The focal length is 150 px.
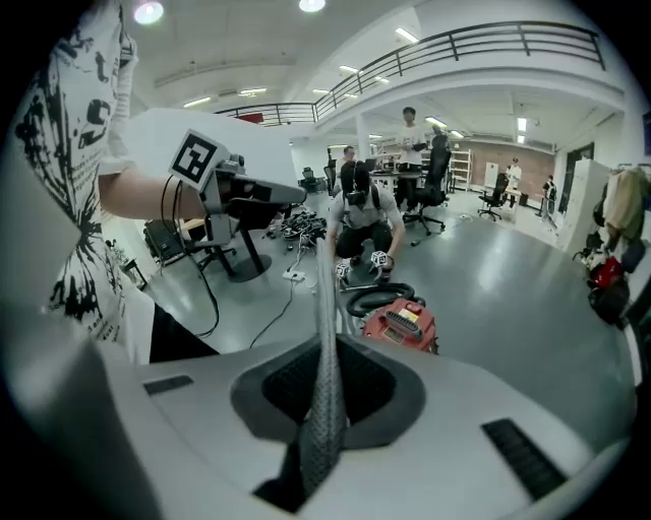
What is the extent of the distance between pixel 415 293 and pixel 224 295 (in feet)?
5.93

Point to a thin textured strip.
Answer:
(326,306)

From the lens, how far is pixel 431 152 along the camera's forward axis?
4.321 feet

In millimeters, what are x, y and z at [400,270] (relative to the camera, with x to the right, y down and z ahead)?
(628, 115, 1335)

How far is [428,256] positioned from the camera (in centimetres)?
144.7

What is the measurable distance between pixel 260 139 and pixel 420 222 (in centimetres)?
414.7

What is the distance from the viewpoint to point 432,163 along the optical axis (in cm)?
138.7

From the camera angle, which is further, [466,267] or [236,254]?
[236,254]

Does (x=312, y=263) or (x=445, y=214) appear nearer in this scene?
(x=312, y=263)

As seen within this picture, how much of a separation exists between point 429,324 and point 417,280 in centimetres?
84.6

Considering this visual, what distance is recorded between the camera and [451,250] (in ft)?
4.87

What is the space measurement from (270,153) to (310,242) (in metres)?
3.23

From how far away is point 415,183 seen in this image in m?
2.09

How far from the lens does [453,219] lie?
2.20m

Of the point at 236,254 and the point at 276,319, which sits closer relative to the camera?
the point at 276,319

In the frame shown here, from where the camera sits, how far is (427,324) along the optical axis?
0.44m

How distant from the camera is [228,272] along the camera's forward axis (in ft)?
5.37

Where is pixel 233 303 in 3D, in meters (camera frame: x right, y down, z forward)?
(-0.936, 0.429, 1.280)
